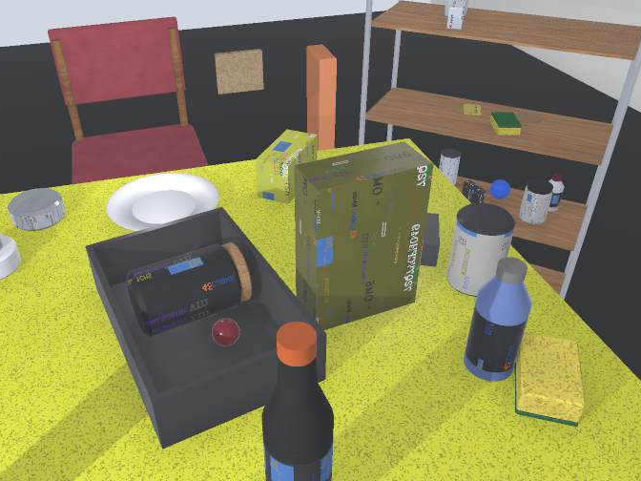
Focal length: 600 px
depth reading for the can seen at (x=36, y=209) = 0.940 meters
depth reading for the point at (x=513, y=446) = 0.645 meters
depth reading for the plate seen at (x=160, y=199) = 1.025 meters
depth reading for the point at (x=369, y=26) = 1.791 meters
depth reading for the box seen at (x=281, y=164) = 0.986 meters
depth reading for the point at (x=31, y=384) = 0.695 meters
